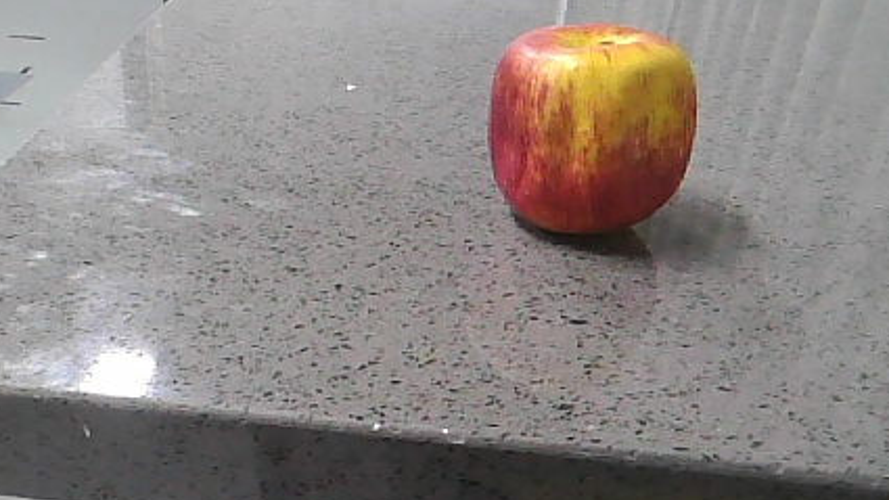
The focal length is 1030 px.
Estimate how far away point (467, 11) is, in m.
0.633
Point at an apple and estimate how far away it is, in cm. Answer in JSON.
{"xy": [590, 99], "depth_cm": 33.7}
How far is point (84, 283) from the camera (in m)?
0.332
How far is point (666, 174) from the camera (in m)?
0.355
